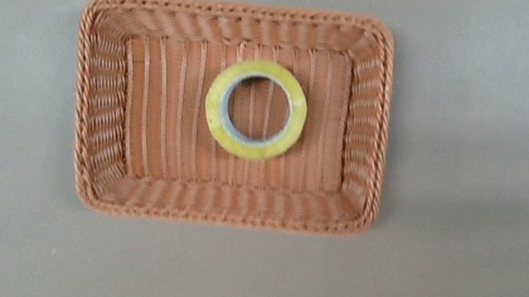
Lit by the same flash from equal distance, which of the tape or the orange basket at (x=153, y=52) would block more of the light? The orange basket.
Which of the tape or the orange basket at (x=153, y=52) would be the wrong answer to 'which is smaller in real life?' The orange basket.
